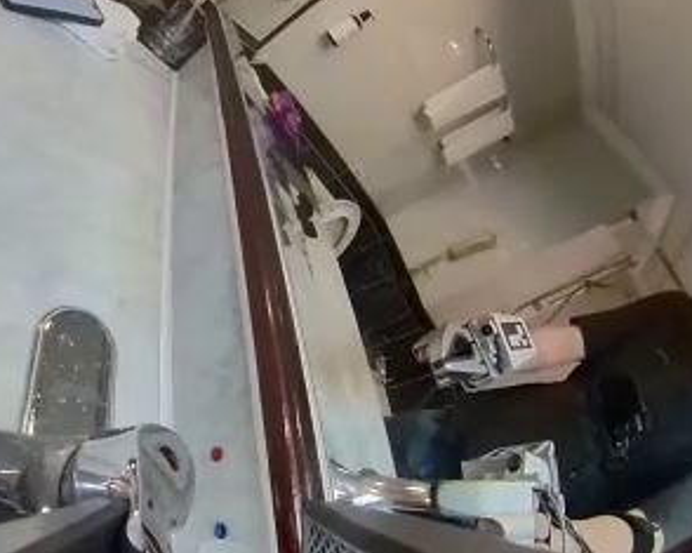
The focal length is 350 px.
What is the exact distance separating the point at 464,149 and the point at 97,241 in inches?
65.13

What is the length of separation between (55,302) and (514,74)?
5.869ft

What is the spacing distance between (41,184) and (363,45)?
128.4 centimetres

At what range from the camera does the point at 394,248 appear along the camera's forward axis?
74.59 inches

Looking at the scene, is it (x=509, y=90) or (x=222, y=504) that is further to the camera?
(x=509, y=90)

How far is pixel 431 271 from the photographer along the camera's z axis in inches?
70.27

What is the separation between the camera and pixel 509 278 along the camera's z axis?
5.625 ft

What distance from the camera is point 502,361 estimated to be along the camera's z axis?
53.6 cm

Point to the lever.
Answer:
(140,478)

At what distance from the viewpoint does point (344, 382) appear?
2.171ft

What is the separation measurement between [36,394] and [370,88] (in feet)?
4.839

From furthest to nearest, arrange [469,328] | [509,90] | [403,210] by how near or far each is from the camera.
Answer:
[403,210] → [509,90] → [469,328]

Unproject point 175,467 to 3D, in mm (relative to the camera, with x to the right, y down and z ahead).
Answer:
(-69, 84, 128)

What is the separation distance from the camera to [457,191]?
1.860 m

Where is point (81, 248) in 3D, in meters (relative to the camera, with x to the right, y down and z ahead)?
(-0.221, -0.029, 0.246)

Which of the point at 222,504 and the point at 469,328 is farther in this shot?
the point at 469,328

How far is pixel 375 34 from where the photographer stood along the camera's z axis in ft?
3.925

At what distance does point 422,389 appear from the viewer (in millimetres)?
2152
